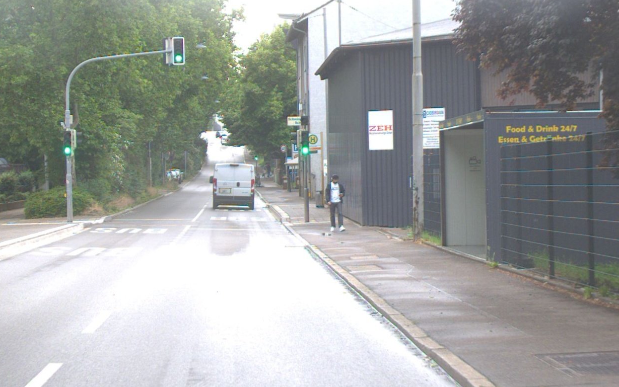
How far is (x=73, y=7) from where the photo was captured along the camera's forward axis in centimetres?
7158

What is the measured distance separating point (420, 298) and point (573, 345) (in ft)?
22.3

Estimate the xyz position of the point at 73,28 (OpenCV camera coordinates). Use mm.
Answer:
(-9248, -6413, 66361)

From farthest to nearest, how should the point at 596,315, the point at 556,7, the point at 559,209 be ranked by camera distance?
the point at 559,209 > the point at 556,7 > the point at 596,315

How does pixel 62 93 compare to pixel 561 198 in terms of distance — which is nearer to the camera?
pixel 561 198

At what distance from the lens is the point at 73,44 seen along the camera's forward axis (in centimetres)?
6540

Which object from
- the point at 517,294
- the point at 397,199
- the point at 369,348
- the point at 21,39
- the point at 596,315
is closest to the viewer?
the point at 369,348

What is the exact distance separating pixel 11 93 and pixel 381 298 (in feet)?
147

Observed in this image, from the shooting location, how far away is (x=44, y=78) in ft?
215

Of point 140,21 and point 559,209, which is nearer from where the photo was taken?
point 559,209

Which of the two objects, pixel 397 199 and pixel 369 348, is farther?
pixel 397 199

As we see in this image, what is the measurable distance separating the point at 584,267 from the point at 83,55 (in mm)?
44450

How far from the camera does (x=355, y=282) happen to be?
25816mm

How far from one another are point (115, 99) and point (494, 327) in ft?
194

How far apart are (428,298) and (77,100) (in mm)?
47687

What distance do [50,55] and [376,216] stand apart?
58.2 ft

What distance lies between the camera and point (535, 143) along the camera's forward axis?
83.2 ft

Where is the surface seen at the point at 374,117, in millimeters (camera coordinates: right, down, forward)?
(2053, -2393, 54186)

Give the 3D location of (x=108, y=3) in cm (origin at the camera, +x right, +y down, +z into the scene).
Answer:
(-795, -746, 6723)

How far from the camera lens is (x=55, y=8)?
66.1m

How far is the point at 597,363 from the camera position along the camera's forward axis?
1343 cm

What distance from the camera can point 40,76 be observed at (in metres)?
63.6

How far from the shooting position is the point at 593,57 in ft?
62.5
